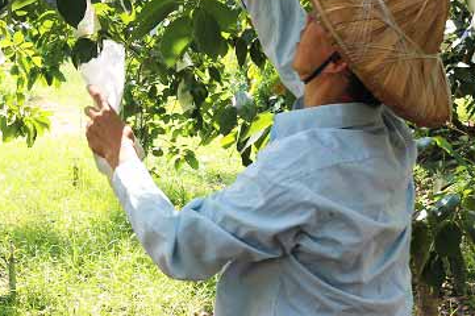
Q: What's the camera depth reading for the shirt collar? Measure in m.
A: 2.62 metres
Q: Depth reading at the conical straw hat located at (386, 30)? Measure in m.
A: 2.60 metres
